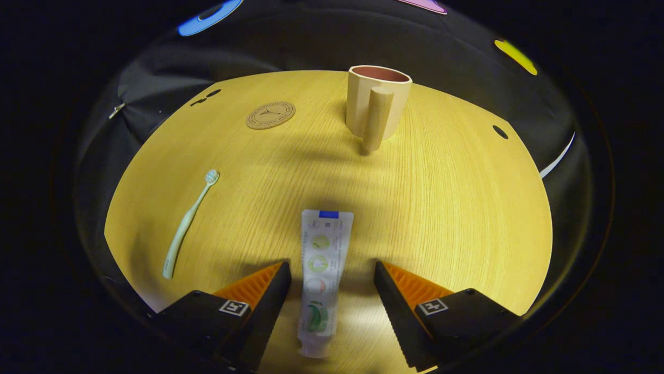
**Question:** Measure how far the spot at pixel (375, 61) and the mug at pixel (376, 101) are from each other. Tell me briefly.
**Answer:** Around 36.5 centimetres, point to point.

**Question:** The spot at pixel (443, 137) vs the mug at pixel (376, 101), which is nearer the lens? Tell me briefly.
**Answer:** The mug at pixel (376, 101) is nearer the lens.

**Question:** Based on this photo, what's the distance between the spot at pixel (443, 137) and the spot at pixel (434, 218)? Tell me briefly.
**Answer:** Just about 17.2 centimetres.

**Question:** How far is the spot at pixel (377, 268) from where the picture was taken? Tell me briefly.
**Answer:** Close to 13.2 centimetres.

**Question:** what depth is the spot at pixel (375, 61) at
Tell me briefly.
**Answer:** Close to 34.0 centimetres.

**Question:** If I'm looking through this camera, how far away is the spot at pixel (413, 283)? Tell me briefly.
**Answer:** I'd estimate 9.7 centimetres.

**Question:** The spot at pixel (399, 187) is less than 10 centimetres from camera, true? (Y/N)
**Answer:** N

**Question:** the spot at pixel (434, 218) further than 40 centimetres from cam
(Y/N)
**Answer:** N

